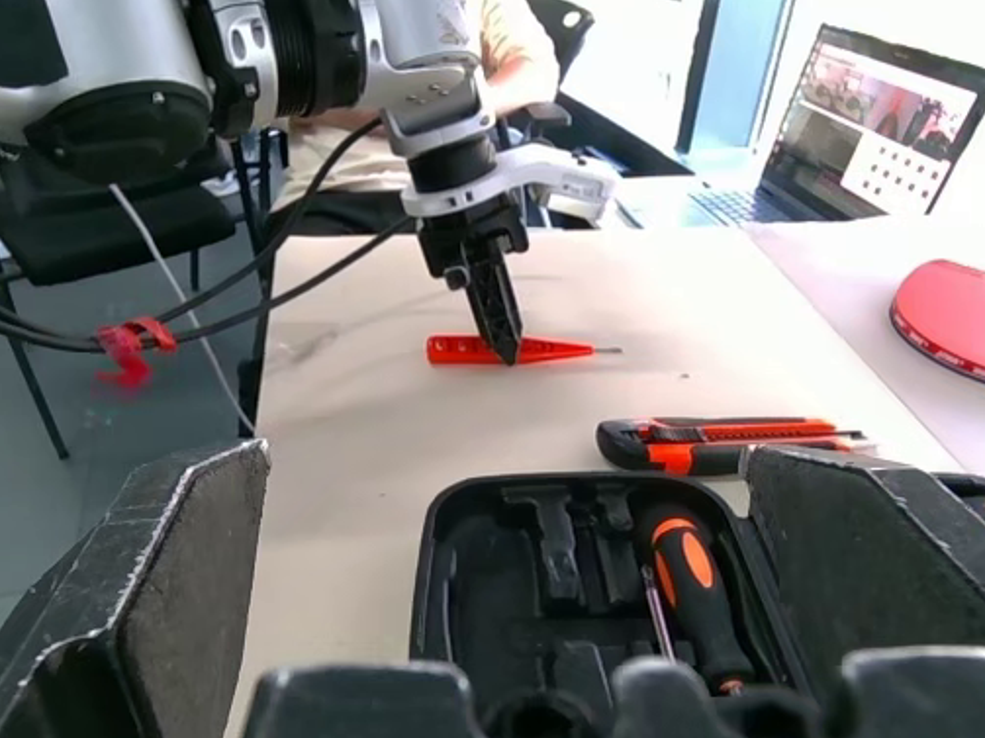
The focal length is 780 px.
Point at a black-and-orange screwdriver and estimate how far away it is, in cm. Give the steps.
Location: (690, 582)
Endpoints: (672, 610), (724, 588)
Apparent span = sqrt((724 - 672)^2 + (610 - 588)^2) = 56 px
Real span ≈ 2.2 cm
Distance from the camera = focal length * real span / apparent span = 780 * 2.2 / 56 = 30.6 cm
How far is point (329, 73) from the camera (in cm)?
32.9
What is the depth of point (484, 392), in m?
0.45
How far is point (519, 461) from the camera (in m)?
0.40
